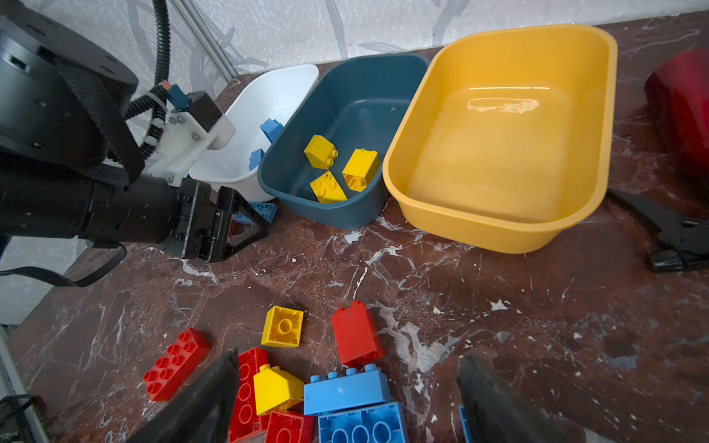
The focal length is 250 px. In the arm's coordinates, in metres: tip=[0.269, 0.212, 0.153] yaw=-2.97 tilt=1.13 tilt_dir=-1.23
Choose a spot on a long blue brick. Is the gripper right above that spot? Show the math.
Long blue brick: pixel (358, 390)
Spot straight below the gripper: (403, 392)
Error right in the image ≈ -0.029 m
Error up in the image ≈ 0.001 m
Image right, in the arm's axes = (cos(yaw), sin(yaw)) = (cos(-2.97), sin(-2.97)) = (-0.985, -0.171)
Image up, in the arm's axes = (-sin(yaw), cos(yaw)) = (0.171, -0.985)
Move = error right · image right + error up · image up = -0.029 · (-0.985, -0.171) + 0.001 · (0.171, -0.985) = (0.029, 0.004) m
New position = tip + move = (0.269, 0.212) + (0.029, 0.004) = (0.298, 0.216) m
Length of the move = √(0.029² + 0.004²) = 0.029 m
Lined up (within 0.02 m)? 0.029 ≥ 0.02, so no
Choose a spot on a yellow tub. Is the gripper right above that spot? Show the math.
Yellow tub: pixel (498, 155)
Spot straight below the gripper: (403, 392)
Error right in the image ≈ 0.139 m
Error up in the image ≈ 0.206 m
Image right, in the arm's axes = (cos(yaw), sin(yaw)) = (cos(-2.97), sin(-2.97)) = (-0.985, -0.171)
Image up, in the arm's axes = (-sin(yaw), cos(yaw)) = (0.171, -0.985)
Move = error right · image right + error up · image up = 0.139 · (-0.985, -0.171) + 0.206 · (0.171, -0.985) = (-0.102, -0.227) m
New position = tip + move = (0.269, 0.212) + (-0.102, -0.227) = (0.167, -0.015) m
Length of the move = √((-0.102)² + (-0.227)²) = 0.249 m
Lined up (within 0.02 m)? 0.249 ≥ 0.02, so no
